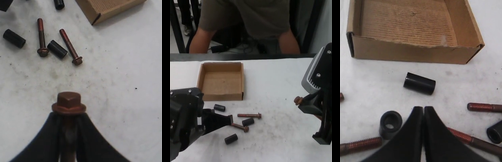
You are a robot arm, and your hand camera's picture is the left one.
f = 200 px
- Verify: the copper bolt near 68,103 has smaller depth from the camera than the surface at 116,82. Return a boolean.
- True
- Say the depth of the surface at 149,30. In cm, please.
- Around 41.5 cm.
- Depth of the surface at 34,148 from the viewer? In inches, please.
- 3.1 in, roughly.
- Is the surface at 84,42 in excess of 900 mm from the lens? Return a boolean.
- False
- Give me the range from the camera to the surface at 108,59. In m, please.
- The depth is 0.369 m.
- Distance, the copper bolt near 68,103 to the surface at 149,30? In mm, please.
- I get 361 mm.
